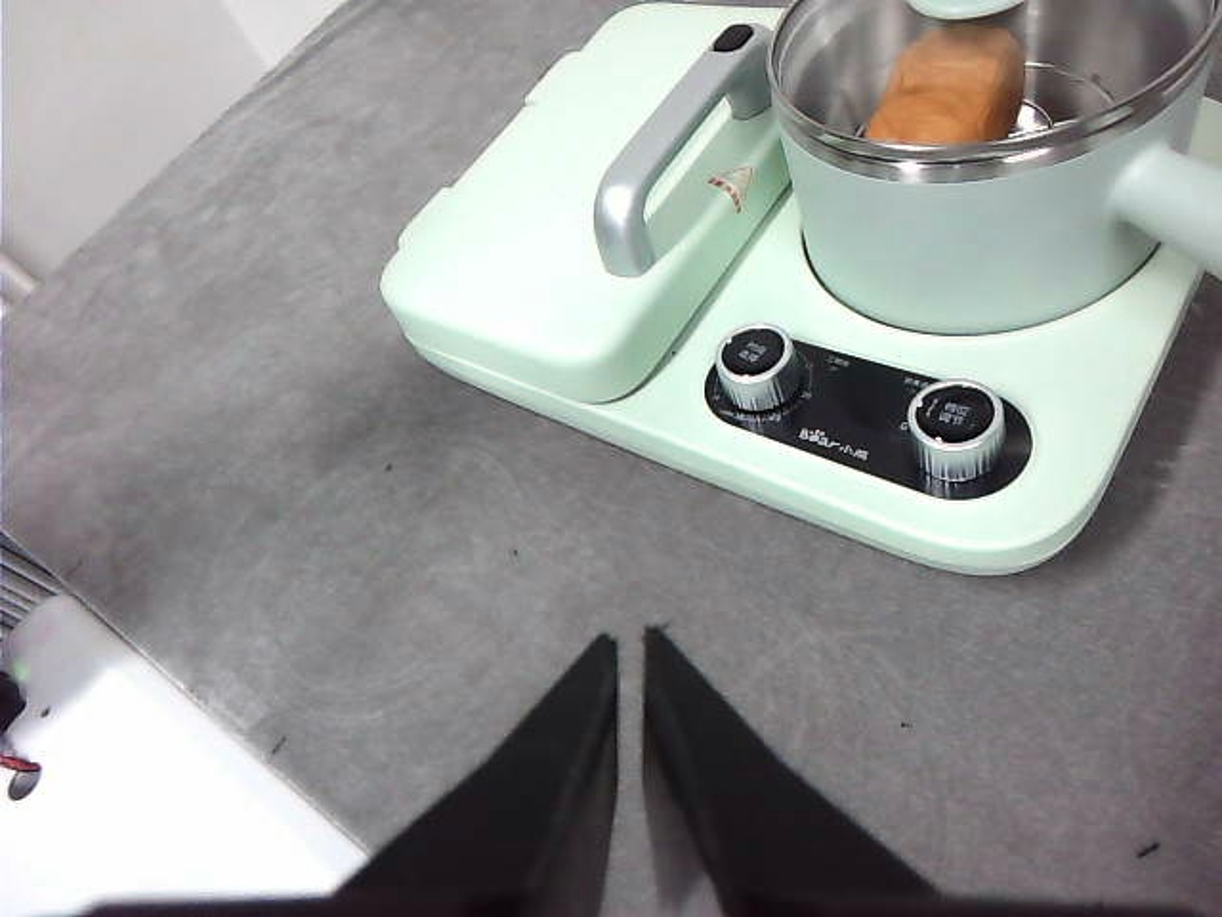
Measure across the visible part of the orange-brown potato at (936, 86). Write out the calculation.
Actual span ≈ 5.4 cm
Endpoints: (886, 86), (1022, 86)
Span in pixels = 1022 - 886 = 136 px
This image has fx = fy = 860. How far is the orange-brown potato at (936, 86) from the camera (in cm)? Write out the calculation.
Distance = focal length · actual span / span in pixels = 860 · 5.4 / 136 = 34.1 cm
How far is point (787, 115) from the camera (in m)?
0.32
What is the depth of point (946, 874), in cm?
29.9
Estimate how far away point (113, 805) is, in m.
0.43
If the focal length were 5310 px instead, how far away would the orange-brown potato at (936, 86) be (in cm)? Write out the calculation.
Distance = focal length · actual span / span in pixels = 5310 · 5.4 / 136 = 210.8 cm
